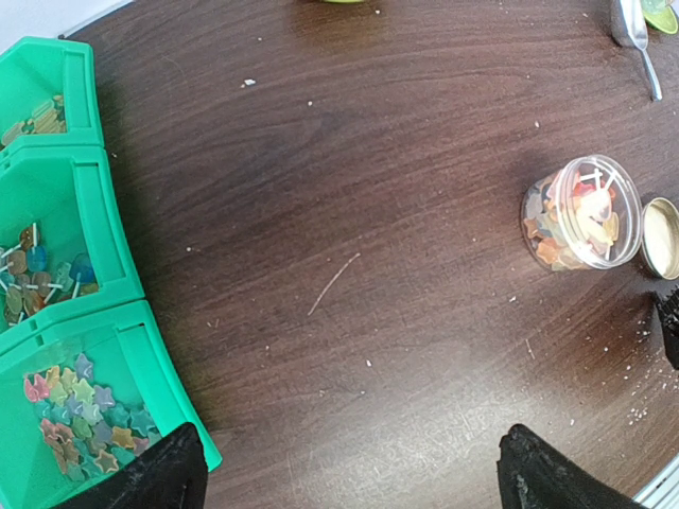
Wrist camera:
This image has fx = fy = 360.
depth reading for the spot at (580, 124): 28 cm
the spot at (430, 200) depth: 26 cm
range to the spot at (392, 404): 24 cm
depth at the spot at (540, 458): 6 cm
measured distance the spot at (430, 200) to the spot at (441, 157): 4 cm
lens-to-spot at (437, 122) distance: 27 cm
